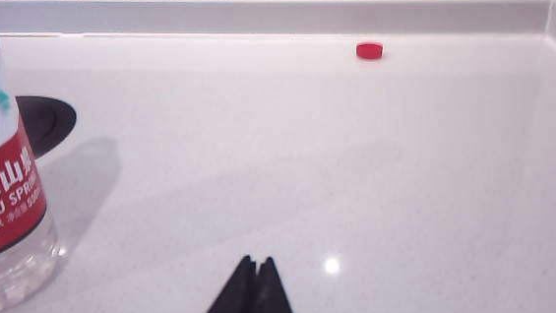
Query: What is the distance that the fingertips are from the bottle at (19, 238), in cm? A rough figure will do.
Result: about 18 centimetres
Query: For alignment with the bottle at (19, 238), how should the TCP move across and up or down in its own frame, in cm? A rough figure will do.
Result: left 13 centimetres and down 9 centimetres
